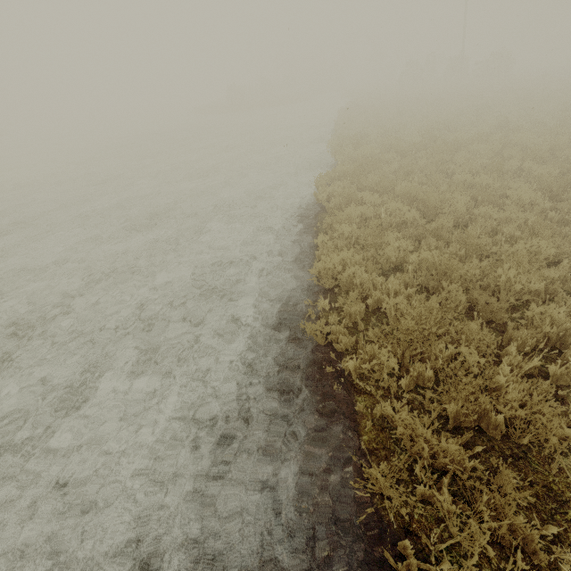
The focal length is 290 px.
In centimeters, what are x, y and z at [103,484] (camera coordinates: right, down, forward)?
(-197, 216, 310)

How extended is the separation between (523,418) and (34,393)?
6.15 m

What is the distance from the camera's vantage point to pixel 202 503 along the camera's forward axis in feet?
9.34

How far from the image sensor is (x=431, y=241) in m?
5.38

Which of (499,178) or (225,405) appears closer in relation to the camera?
(225,405)

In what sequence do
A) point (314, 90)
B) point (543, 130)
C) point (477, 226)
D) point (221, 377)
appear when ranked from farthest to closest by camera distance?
point (314, 90) → point (543, 130) → point (477, 226) → point (221, 377)

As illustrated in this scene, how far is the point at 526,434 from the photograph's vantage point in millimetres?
2697

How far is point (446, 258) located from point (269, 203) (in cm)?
608

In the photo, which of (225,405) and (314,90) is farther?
(314,90)

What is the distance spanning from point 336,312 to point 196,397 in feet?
7.93

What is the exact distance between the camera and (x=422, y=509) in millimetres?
2451

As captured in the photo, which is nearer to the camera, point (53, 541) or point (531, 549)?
point (531, 549)

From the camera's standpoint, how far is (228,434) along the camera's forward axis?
3338 millimetres

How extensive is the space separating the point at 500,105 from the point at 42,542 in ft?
76.5

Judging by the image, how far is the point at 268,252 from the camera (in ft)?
21.8

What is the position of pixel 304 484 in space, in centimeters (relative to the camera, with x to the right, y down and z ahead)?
(19, 196, 281)

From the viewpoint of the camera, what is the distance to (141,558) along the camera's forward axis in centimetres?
259

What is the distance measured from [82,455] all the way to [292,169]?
1173cm

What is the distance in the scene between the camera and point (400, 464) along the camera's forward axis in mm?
2555

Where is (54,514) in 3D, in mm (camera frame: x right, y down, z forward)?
(-2363, 2345, 2926)

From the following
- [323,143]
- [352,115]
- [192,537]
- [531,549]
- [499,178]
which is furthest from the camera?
[352,115]
